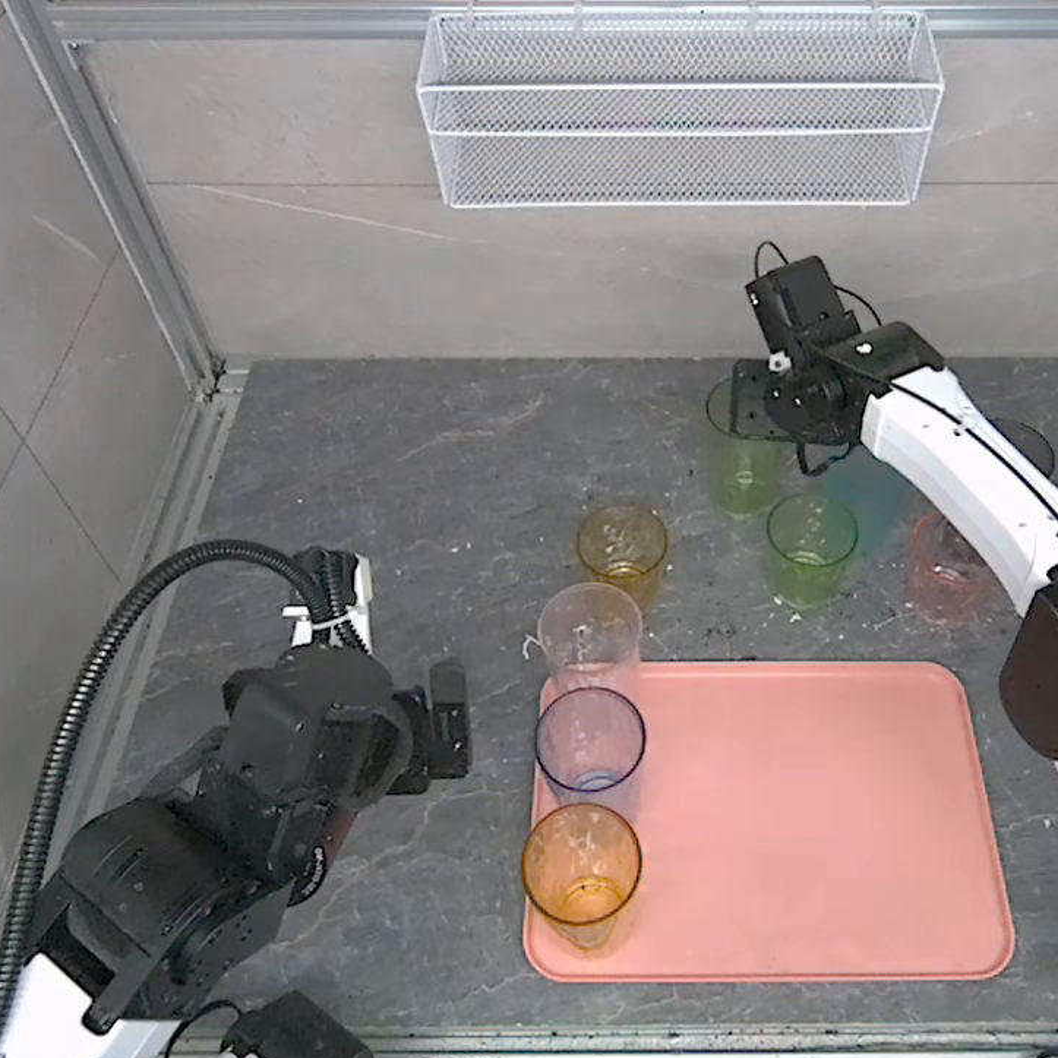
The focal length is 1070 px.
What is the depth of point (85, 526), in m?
1.03
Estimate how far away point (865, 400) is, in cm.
71.7
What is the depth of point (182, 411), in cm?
125.9
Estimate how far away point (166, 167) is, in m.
1.07
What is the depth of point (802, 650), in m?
1.00
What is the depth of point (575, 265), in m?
1.17
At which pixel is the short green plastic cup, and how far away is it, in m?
(809, 542), 1.058 m
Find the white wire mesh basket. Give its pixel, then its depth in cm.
(537, 128), 96.0 cm
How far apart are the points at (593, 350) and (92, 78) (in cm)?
56.8
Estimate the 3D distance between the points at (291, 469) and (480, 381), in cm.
22.8
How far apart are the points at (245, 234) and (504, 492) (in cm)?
39.2
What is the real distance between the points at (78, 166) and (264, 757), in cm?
78.2
